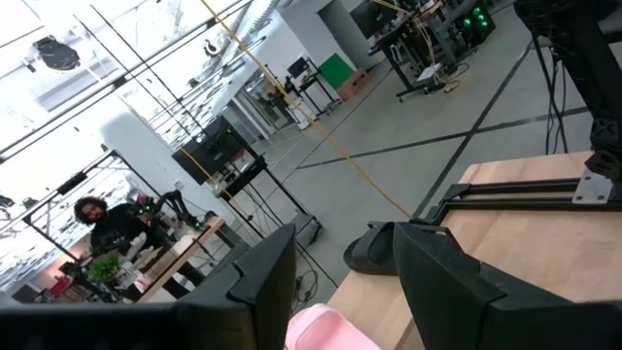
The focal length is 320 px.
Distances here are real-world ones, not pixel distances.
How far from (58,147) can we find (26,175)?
0.352 m

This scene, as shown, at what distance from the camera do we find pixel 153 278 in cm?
248.5

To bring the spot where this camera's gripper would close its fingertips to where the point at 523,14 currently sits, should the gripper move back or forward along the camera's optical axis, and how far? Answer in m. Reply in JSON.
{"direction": "forward", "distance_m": 0.313}

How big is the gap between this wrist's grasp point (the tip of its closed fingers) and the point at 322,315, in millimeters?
450

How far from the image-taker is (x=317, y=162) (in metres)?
5.077

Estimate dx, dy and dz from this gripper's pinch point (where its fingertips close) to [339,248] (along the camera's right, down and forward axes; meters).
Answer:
(0.215, 0.583, 2.594)

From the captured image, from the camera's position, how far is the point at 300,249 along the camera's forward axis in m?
3.141

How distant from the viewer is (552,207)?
0.626 meters

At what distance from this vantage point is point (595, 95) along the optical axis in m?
0.462

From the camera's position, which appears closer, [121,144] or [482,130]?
[482,130]

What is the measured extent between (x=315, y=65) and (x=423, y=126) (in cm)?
312.3

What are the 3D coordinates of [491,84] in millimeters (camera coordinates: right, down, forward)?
(1859, -983, 3265)

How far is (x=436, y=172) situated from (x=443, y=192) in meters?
0.306

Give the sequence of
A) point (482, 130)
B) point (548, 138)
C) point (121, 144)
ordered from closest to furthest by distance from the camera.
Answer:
point (548, 138), point (482, 130), point (121, 144)

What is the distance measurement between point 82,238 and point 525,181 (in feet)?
11.267

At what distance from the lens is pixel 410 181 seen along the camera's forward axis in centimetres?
284.1

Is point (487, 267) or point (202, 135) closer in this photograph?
point (487, 267)

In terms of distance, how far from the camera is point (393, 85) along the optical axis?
5585 millimetres

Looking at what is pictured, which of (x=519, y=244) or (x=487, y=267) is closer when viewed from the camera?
(x=487, y=267)

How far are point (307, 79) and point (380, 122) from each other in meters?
2.066

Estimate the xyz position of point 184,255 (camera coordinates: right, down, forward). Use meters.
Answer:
(-1.048, 0.624, 2.541)

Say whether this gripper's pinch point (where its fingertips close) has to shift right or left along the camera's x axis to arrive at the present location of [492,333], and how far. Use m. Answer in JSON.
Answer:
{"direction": "right", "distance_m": 0.022}

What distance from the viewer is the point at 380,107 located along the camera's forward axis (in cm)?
515.2

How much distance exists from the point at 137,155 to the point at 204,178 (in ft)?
3.306

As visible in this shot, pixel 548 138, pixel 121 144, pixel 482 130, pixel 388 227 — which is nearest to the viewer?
pixel 388 227

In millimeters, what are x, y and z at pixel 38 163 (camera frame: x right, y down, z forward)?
(-2544, -133, 2879)

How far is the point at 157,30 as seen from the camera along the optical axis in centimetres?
378.1
